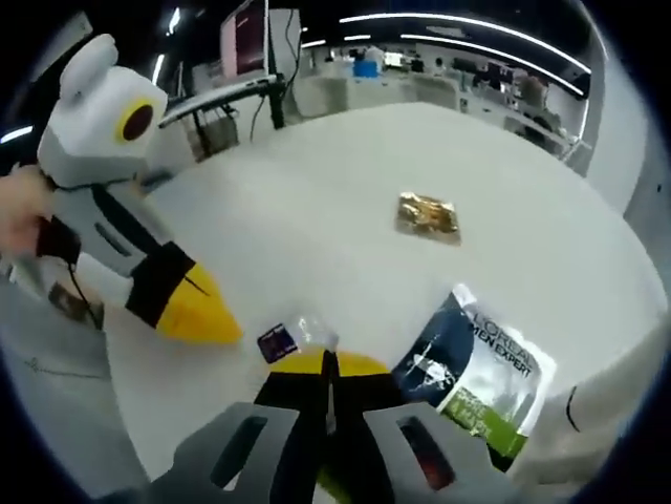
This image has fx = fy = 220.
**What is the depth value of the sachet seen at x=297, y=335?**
approximately 13.5 cm

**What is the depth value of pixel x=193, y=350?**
approximately 12.6 cm

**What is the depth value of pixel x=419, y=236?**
approximately 18.9 cm

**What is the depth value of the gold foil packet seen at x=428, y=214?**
approximately 20.8 cm

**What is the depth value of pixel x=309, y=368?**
approximately 8.7 cm

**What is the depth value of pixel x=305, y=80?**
approximately 256.5 cm

